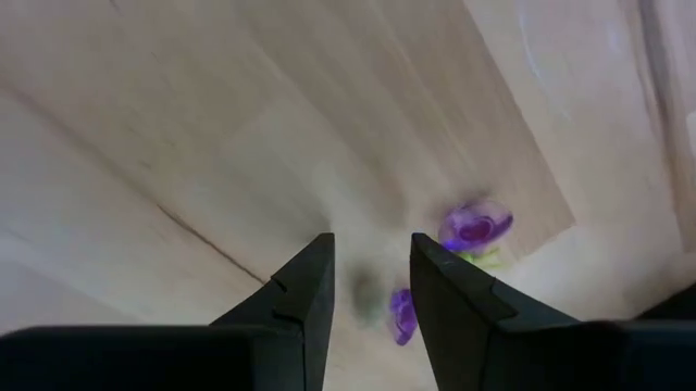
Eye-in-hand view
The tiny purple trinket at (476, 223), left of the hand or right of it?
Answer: Right
